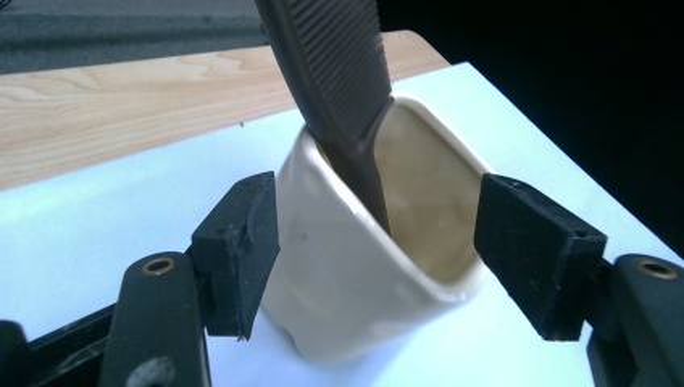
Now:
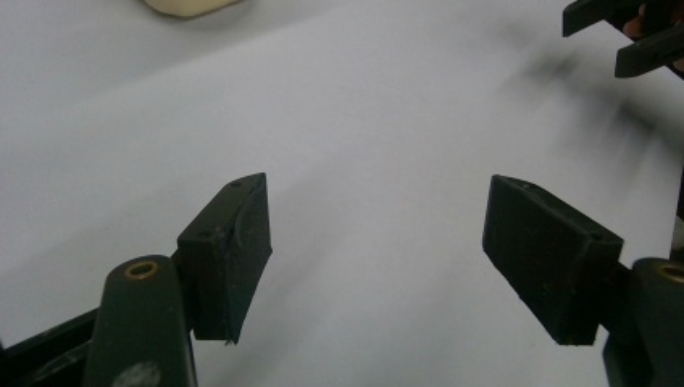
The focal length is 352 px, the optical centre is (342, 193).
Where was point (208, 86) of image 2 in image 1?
out of view
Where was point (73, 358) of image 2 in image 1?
on the gripper
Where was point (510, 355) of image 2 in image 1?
out of view
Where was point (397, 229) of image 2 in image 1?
out of view
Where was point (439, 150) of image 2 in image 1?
out of view
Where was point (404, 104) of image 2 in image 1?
out of view
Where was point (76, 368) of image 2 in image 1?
on the gripper
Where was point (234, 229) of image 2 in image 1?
on the gripper
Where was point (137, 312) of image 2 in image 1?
on the gripper
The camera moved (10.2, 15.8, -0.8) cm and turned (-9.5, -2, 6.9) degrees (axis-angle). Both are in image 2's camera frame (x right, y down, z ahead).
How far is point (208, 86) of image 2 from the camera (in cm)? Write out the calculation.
Match in image 1: out of view, so can't triangulate
Depth by eye ~ 19.6 cm
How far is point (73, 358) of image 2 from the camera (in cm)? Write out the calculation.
Match in image 1: it moves with the camera, so can't triangulate
Depth by eye ~ 5.8 cm
